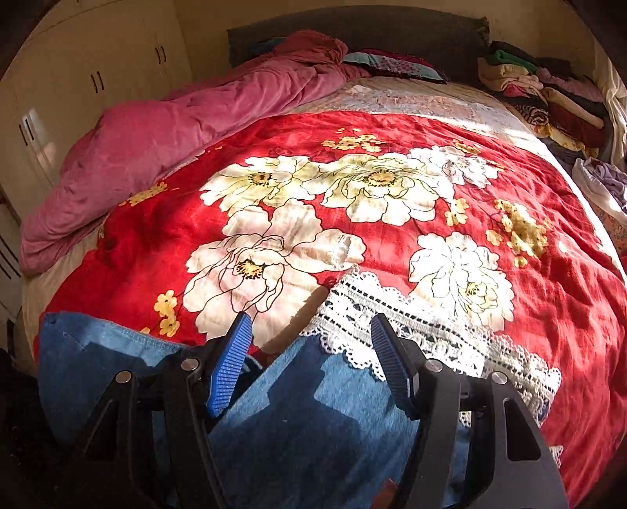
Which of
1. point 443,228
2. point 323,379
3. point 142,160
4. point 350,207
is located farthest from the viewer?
point 142,160

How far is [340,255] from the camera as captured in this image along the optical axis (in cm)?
20.9

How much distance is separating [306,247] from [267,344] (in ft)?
0.307

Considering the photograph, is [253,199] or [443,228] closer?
[443,228]

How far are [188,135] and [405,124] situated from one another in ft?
1.528

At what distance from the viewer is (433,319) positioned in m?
0.149

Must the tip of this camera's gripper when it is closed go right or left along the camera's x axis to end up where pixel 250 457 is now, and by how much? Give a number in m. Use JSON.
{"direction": "left", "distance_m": 0.032}

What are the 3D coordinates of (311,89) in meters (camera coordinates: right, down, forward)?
(0.002, -0.591, 0.698)

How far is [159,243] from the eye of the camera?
0.259m

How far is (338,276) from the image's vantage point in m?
0.196

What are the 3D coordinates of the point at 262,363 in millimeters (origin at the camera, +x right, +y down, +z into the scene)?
(-35, 76, 158)

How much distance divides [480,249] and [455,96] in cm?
98.1

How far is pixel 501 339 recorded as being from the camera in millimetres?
131

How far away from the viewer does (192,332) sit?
18.2 cm

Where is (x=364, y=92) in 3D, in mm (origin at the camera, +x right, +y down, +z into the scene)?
(194, -604, 714)

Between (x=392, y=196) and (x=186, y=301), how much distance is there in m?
0.238

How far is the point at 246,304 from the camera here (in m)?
0.190

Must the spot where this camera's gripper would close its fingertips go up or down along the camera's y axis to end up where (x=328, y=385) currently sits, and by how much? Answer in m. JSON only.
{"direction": "down", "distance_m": 0.037}

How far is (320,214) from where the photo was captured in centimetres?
24.5

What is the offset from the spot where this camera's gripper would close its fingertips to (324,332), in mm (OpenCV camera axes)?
(7, 11, 17)

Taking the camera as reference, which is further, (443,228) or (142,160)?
(142,160)

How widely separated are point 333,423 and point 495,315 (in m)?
0.154

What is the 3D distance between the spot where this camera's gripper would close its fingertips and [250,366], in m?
0.048

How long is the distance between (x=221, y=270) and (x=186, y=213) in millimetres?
107

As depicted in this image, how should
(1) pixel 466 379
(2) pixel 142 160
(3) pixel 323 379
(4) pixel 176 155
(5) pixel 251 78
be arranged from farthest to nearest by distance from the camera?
(5) pixel 251 78
(4) pixel 176 155
(2) pixel 142 160
(3) pixel 323 379
(1) pixel 466 379

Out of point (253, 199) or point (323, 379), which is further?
point (253, 199)

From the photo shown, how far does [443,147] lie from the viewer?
0.337 m
